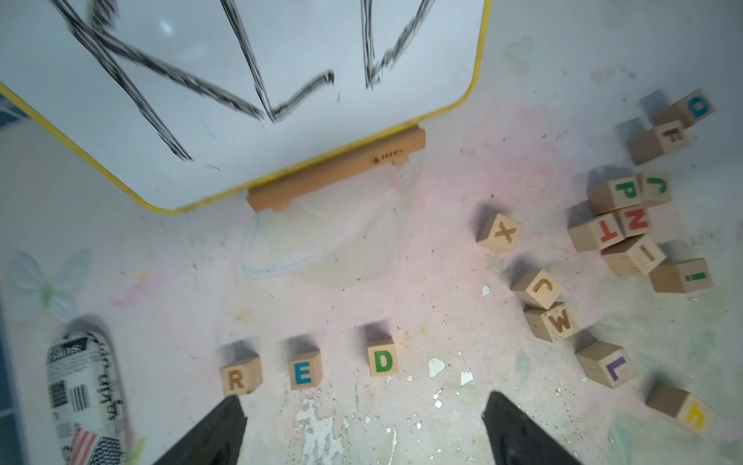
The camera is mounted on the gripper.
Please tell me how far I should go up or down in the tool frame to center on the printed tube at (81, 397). The up/down move of the end effector in its own frame that lines it up with the printed tube at (81, 397) is 167 mm down.
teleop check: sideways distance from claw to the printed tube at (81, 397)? Measured left/right from the fingertips, the printed tube at (81, 397) sits 299 mm left.
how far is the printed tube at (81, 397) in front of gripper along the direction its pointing Measured along the approach axis, the fingertips are short of the printed tube at (81, 397) by 117 mm.
